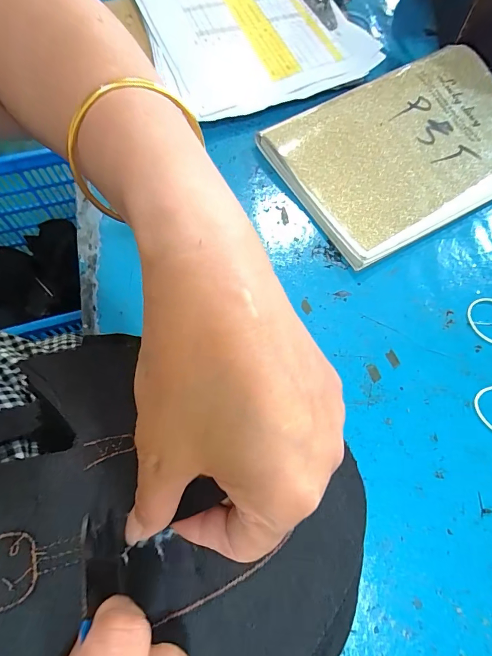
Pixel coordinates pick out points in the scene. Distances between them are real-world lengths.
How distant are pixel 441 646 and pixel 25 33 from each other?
15.96 inches

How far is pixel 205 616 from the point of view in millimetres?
143

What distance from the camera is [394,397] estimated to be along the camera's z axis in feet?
0.899

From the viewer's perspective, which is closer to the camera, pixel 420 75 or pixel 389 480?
pixel 389 480

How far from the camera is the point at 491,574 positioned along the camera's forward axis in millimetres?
224

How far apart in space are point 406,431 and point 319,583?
15.0 cm

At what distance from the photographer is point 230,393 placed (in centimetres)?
10.4

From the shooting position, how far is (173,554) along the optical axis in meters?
0.152

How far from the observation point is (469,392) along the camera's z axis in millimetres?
275

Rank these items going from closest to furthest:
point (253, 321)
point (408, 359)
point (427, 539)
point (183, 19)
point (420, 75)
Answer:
point (253, 321) → point (427, 539) → point (408, 359) → point (420, 75) → point (183, 19)

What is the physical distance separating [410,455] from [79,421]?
0.744 feet

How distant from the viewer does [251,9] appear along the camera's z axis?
45.7cm

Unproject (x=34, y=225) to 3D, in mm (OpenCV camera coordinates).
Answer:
(-607, -284, 1067)

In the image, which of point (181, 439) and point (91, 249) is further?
point (91, 249)

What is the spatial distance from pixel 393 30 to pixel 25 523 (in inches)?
24.88

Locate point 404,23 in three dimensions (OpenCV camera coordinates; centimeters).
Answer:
(20.5, -38.7, 48.6)

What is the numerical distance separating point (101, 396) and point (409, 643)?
24.5 centimetres

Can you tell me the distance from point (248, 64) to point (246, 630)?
19.69 inches

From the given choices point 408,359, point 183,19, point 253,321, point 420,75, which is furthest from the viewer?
point 183,19

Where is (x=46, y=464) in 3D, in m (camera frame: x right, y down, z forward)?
(-0.091, 0.064, 0.162)

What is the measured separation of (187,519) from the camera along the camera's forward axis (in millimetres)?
144

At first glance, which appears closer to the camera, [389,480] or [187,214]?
[187,214]

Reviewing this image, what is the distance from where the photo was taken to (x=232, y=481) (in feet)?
0.370
